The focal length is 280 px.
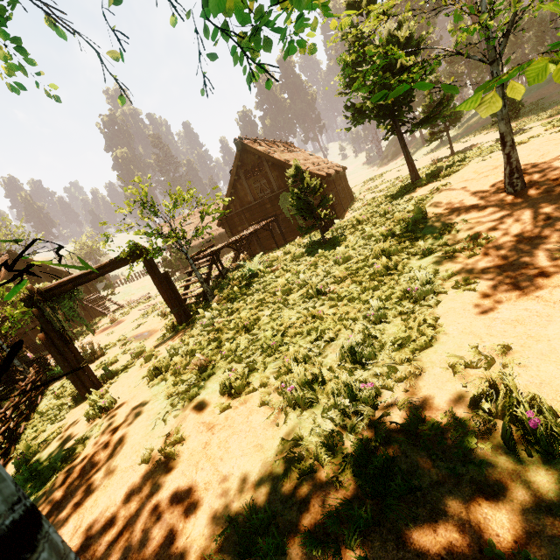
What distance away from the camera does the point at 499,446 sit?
2.71 meters

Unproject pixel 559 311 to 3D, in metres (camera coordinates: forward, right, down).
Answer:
(4.02, 4.02, 0.46)

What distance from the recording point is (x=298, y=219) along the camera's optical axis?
20094 mm

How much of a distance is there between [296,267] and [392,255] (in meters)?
3.46

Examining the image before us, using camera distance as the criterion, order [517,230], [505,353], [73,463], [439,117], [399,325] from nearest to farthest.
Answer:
[505,353] → [399,325] → [73,463] → [517,230] → [439,117]

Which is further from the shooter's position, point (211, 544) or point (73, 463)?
point (73, 463)

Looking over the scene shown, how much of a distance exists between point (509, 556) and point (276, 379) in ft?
11.7

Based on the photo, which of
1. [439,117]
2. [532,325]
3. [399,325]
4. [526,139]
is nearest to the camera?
[532,325]

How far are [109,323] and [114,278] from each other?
4511cm

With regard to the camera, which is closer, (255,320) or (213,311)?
(255,320)

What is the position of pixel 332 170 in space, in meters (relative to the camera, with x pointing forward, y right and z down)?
(23.22, 4.32, -9.11)

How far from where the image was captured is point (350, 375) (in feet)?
14.3

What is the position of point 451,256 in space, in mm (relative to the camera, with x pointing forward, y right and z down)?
(6543, 3997, -542)

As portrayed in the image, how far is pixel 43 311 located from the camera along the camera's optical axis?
8.49m

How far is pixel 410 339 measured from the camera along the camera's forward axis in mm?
4594

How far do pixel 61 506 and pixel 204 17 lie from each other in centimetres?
691

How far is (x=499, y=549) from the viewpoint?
6.73ft

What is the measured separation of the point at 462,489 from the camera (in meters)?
2.52

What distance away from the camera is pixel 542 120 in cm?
1945

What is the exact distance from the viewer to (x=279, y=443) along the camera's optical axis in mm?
3748

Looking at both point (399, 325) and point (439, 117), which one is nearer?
point (399, 325)

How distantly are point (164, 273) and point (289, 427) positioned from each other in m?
8.56

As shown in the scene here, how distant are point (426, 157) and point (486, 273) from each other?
26199mm
